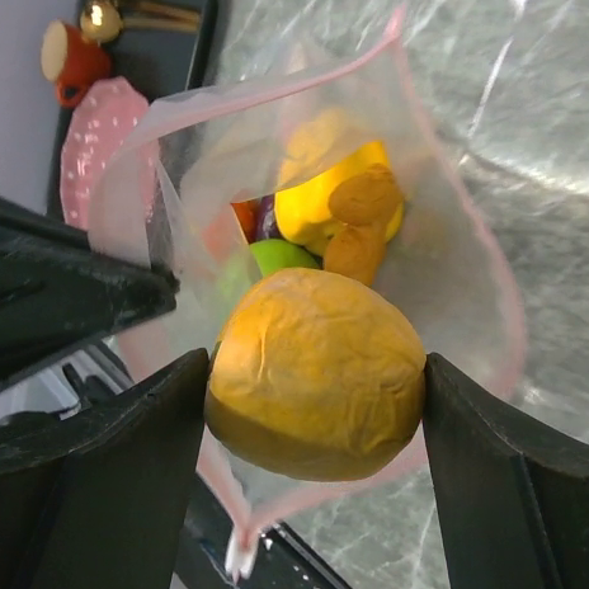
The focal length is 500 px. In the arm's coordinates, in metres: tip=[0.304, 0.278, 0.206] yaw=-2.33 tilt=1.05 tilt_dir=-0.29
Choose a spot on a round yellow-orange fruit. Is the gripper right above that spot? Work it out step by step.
Round yellow-orange fruit: at (316, 381)
Spot straight below the gripper: (313, 363)
Gap right in the image ≈ 0.019 m
Gap up in the image ≈ -0.001 m
Image right, in the arm's axes = (cos(yaw), sin(yaw)) = (cos(-2.33), sin(-2.33)) = (-0.688, -0.725)
Image up, in the arm's axes = (-sin(yaw), cos(yaw)) = (0.725, -0.688)
Move = gap right × image right + gap up × image up = 0.019 × (-0.688, -0.725) + (-0.001) × (0.725, -0.688) = (-0.014, -0.013) m
Goal = tip + move = (0.304, 0.278) + (-0.014, -0.013) = (0.290, 0.265) m
Length of the move = √((-0.014)² + (-0.013)²) = 0.019 m
Lined up (within 0.02 m)? 0.019 < 0.02, so yes
